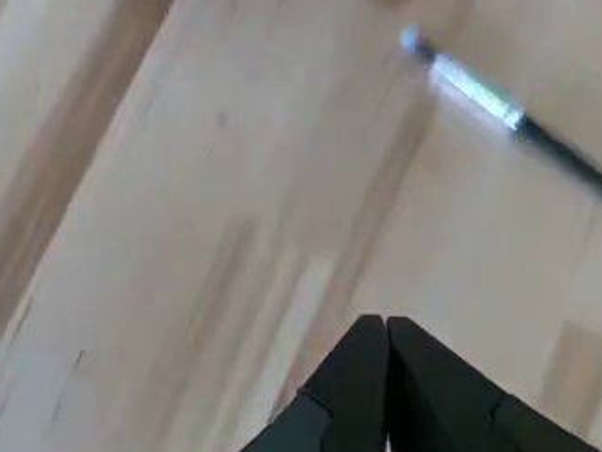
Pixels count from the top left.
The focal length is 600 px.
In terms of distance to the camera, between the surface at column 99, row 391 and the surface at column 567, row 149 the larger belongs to the surface at column 567, row 149.
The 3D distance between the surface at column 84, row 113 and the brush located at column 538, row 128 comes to 162 millimetres.
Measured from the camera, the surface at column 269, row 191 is 204 millimetres away.
